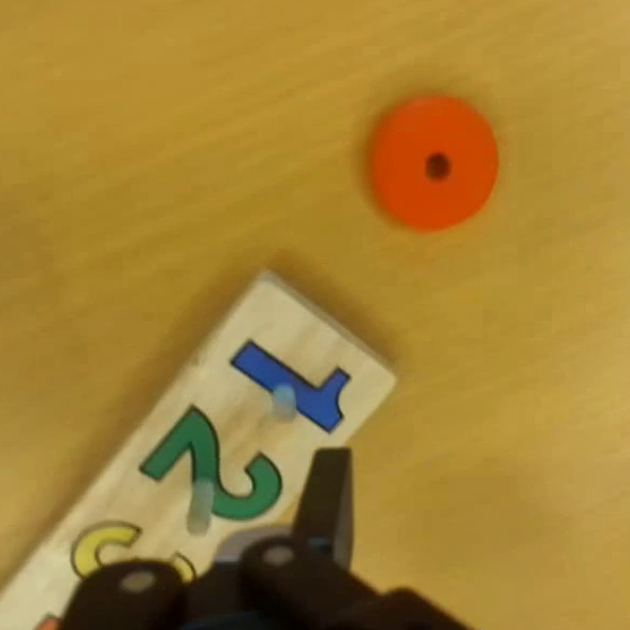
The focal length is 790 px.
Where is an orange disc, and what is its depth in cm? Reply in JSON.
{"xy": [436, 158], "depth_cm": 22.6}
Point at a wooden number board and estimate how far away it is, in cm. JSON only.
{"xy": [225, 445], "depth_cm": 24.6}
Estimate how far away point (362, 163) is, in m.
0.23
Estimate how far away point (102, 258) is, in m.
0.23
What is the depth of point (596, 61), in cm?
22.8
